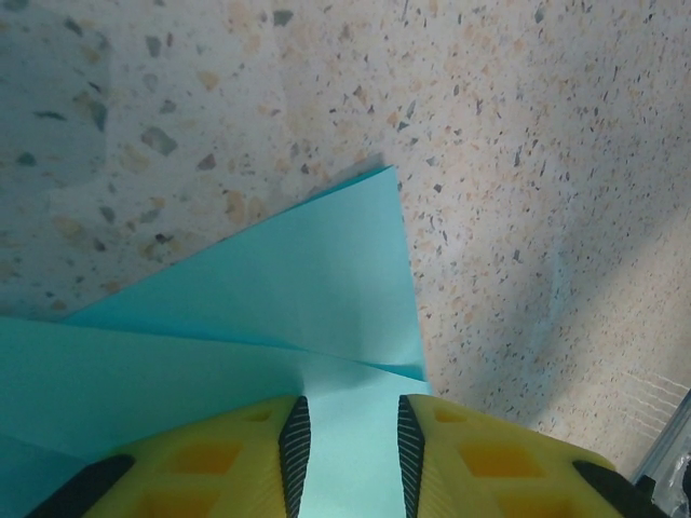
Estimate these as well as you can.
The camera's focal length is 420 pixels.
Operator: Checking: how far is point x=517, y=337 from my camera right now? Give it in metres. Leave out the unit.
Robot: 0.152
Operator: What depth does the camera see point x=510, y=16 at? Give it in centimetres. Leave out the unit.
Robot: 10.2
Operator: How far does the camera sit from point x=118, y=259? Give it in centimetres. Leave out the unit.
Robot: 6.2
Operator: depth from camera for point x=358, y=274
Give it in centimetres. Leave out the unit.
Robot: 9.3
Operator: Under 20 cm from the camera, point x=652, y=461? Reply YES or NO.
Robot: NO
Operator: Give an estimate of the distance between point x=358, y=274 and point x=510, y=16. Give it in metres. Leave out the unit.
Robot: 0.074
